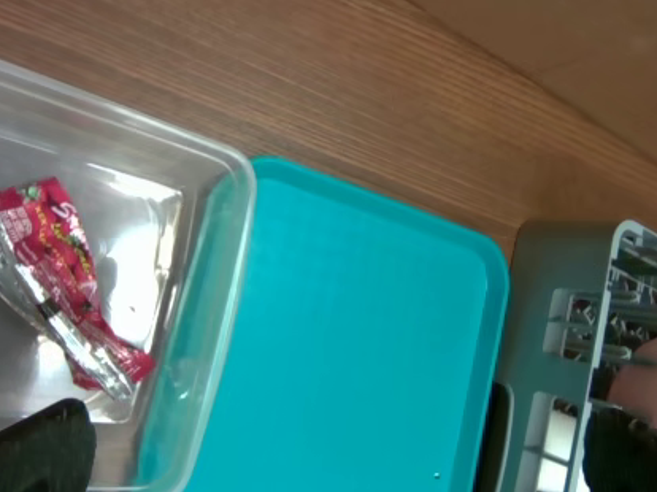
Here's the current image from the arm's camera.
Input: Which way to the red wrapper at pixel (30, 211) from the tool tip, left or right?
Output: Pretty sure it's left.
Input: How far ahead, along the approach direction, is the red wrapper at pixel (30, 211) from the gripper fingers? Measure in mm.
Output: Roughly 194 mm.
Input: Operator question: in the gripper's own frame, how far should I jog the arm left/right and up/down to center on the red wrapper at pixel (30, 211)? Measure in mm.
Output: It's 173 mm to the left and 37 mm down.
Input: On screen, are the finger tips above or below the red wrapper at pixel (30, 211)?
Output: The finger tips appear below the red wrapper at pixel (30, 211) in the image.
